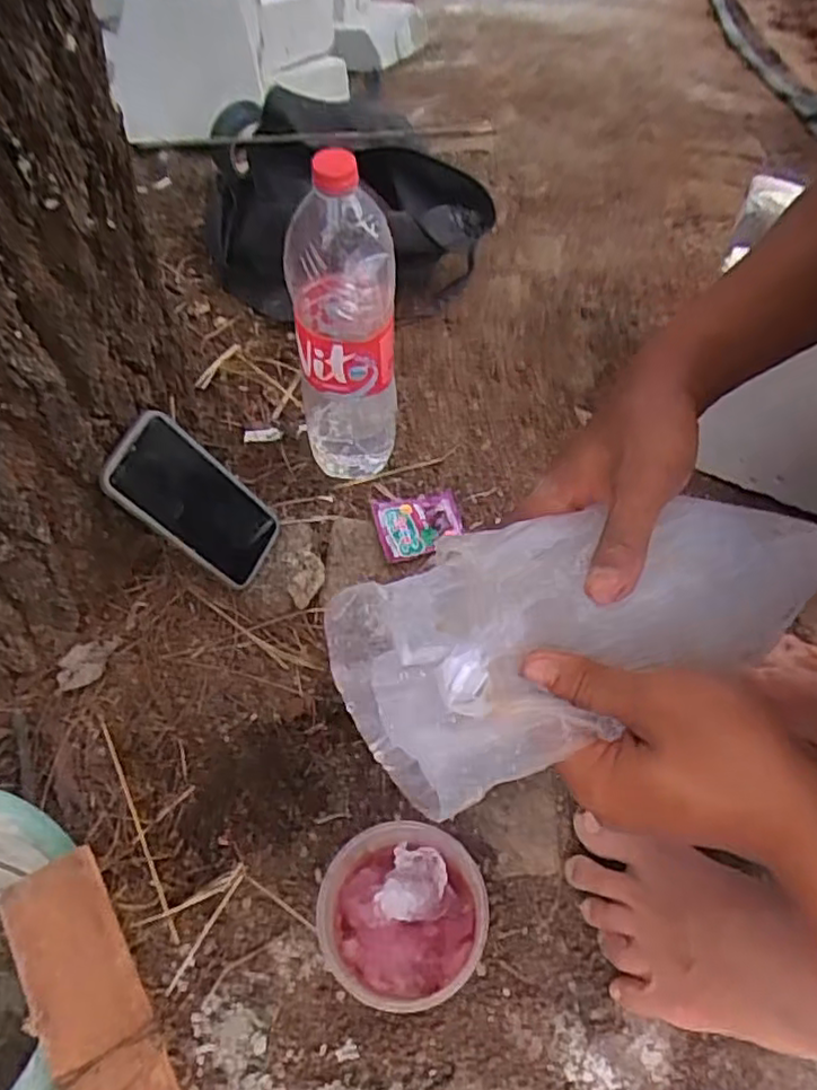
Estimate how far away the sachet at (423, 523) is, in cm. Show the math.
Edges: (376, 532), (462, 520)
Physical size ≈ 8.2 cm
Size in pixels = √((462 − 376)² + (532 − 520)²) = 87 px
Focal length ≈ 740 px
Depth = focal length × physical size ÷ size in pixels = 740 × 8.2 ÷ 87 = 69.7 cm
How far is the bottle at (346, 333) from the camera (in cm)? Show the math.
Edges: (338, 148), (342, 480)
Physical size ≈ 29.1 cm
Size in pixels = √((342 − 338)² + (480 − 148)²) = 332 px
Depth = focal length × physical size ÷ size in pixels = 740 × 29.1 ÷ 332 = 64.9 cm
